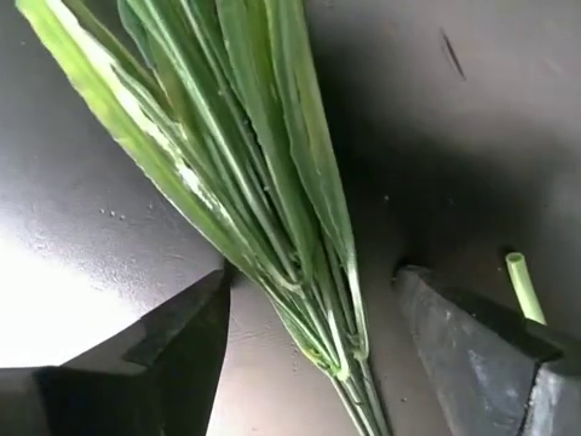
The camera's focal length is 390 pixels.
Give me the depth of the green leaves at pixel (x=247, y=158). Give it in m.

0.088 meters.

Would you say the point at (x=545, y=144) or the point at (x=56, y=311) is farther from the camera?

The point at (x=56, y=311).

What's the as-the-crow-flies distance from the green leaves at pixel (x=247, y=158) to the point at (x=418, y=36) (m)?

0.044 meters.

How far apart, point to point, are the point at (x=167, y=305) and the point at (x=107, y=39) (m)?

0.056 meters.

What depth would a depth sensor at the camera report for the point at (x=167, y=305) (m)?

0.077 meters.

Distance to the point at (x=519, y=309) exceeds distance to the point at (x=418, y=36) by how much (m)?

0.027 meters.

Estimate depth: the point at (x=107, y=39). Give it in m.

0.081 meters.

